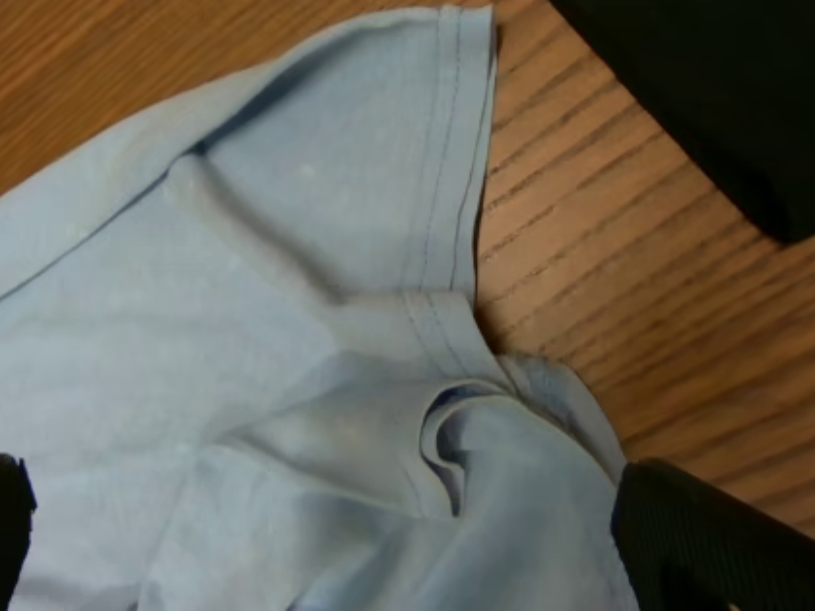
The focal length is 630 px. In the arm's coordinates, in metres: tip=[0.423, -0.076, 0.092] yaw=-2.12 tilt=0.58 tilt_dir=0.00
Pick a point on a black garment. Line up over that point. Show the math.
Black garment: pixel (761, 20)
Where the gripper would land: (422, 400)
Error right in the picture ~ 0.087 m
Error up in the picture ~ 0.101 m
Picture right, in the arm's axes = (cos(yaw), sin(yaw)) = (cos(-2.12), sin(-2.12)) = (-0.522, -0.853)
Picture up, in the arm's axes = (-sin(yaw), cos(yaw)) = (0.853, -0.522)
Move = error right * picture right + error up * picture up = 0.087 * (-0.522, -0.853) + 0.101 * (0.853, -0.522) = (0.041, -0.127) m
Target = tip + move = (0.423, -0.076) + (0.041, -0.127) = (0.464, -0.203) m
Distance to move = sqrt(0.041**2 + (-0.127)**2) = 0.133 m
Lined up to begin with (within 0.02 m)? 0.133 >= 0.02, so no
